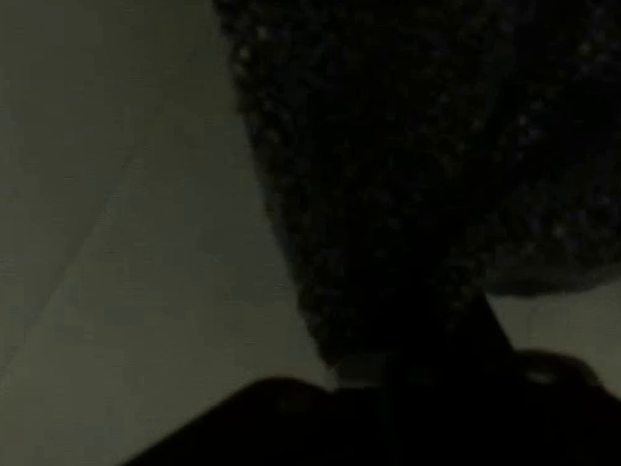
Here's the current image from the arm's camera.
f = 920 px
1. Of the two, point 342,14 and point 511,306, which one is farther back? Use a full sentence.
Comparing how far point 342,14 and point 511,306 are from the camera, the farther is point 511,306.
2. Ranking the cloth seen at 440,40 and point 147,148 by distance from the camera, which comes out farther? Use a full sentence.
Between the cloth seen at 440,40 and point 147,148, the object deeper in the scene is point 147,148.
3. Could you work out the distance between point 511,306 and the cloth seen at 440,40? Use a full sentence.
The segment joining point 511,306 and the cloth seen at 440,40 has a length of 8.6 inches.
4. Can you tell how far point 30,305 is from the camera? Tell me briefly.
Point 30,305 appears at a camera distance of 7.8 inches.
5. Looking at this photo, what's the depth of point 85,41? Tell me briefly.
The image puts point 85,41 at a depth of 8.7 inches.
6. Along the viewing direction, how far away is point 102,328? Tell me briefly.
The range from the camera to point 102,328 is 8.3 inches.
7. Measure point 102,328 to point 78,296, straight line. Tell me briefly.
The estimated distance from point 78,296 to point 102,328 is 0.4 inches.
